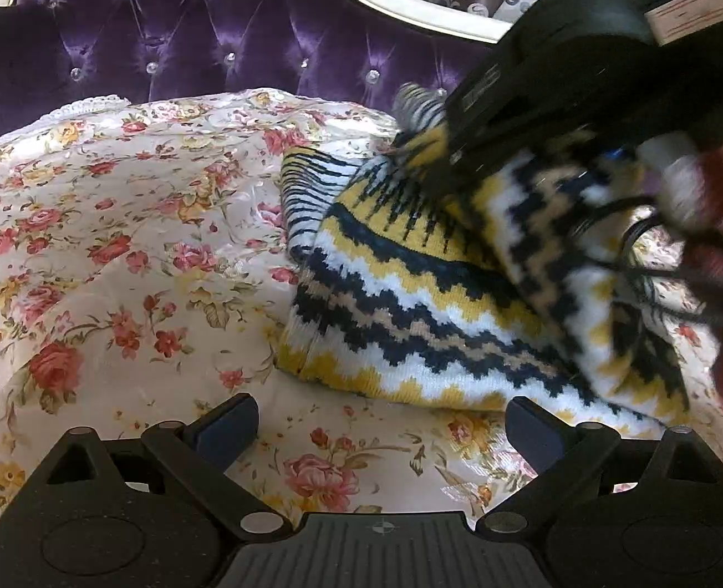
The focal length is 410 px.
What depth does the camera see pixel (x=137, y=85) at?

17.0 inches.

Work out how far pixel (x=230, y=319) is from the camera's viewpoint.

6.6 inches.

Is there a purple tufted sofa in view?

Yes.

